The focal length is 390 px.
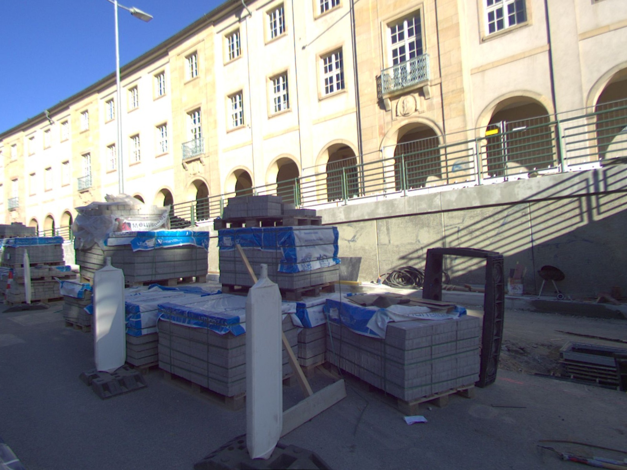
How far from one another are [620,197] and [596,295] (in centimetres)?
203

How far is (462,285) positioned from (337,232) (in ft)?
21.7

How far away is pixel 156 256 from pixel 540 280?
8.46m

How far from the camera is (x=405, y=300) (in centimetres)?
1010

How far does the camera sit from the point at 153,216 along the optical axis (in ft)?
21.0

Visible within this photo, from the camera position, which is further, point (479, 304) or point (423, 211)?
point (423, 211)

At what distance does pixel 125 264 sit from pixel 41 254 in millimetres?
7119

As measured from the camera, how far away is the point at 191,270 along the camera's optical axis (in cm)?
559

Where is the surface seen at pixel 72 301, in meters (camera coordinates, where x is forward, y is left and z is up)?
(9.28, 5.94, -1.59)

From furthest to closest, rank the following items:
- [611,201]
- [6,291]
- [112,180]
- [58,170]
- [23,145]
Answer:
1. [23,145]
2. [58,170]
3. [112,180]
4. [6,291]
5. [611,201]

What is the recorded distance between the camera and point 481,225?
10096mm

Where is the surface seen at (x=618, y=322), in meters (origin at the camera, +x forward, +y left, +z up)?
(7.45, -5.51, -1.54)

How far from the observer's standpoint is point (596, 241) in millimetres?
8702

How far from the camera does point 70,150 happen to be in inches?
1324

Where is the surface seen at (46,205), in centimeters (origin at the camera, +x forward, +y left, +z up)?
(3596, 2564, 276)

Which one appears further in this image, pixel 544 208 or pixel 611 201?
pixel 544 208

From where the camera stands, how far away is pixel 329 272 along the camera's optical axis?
4.55m

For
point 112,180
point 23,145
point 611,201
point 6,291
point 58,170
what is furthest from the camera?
point 23,145

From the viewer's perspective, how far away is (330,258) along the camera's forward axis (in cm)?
459

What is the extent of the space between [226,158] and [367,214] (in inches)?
533

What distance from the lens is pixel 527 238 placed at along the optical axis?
9488 millimetres

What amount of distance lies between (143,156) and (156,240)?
2566 cm

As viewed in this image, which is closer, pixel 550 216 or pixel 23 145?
pixel 550 216
